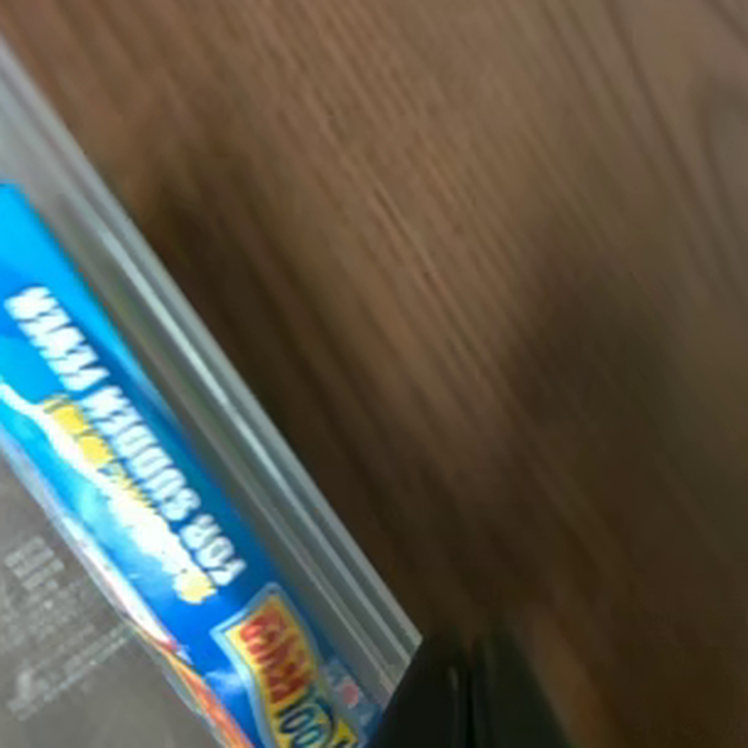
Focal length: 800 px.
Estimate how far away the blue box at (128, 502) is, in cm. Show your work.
Actual size ~ 2.6 cm
Opposite edges: (72, 545), (195, 452)
Size in the image = sqrt((195 - 72)**2 + (545 - 452)**2) = 154 px
Depth = focal length * actual size / size in the image = 800 * 2.6 / 154 = 13.5 cm
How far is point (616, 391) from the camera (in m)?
0.299
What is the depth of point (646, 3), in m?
0.320
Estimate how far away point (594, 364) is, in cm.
29.7
